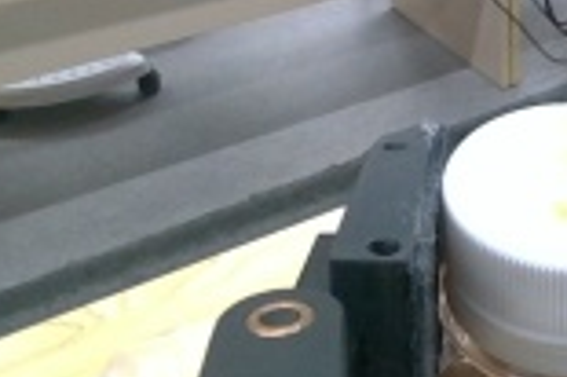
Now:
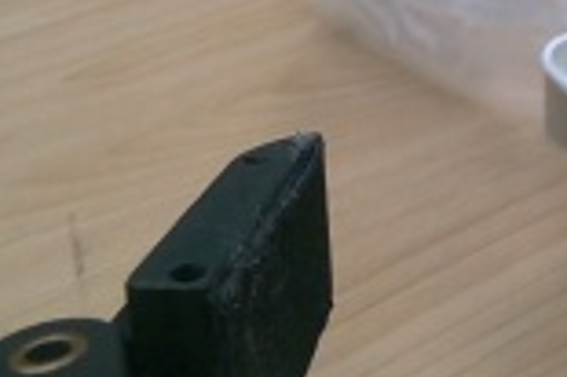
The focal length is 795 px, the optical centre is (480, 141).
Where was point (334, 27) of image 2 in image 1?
out of view
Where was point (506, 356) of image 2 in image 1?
out of view
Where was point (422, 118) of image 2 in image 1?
out of view
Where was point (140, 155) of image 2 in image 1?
out of view
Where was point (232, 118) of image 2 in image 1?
out of view
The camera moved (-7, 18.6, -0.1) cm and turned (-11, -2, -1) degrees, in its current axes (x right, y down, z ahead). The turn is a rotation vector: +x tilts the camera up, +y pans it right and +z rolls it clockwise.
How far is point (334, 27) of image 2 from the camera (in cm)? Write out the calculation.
Same point in image 1: out of view, so can't triangulate
Depth by eye ~ 34.3 cm
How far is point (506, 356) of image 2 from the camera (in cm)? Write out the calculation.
Same point in image 1: out of view, so can't triangulate
Depth by eye ~ 22.6 cm
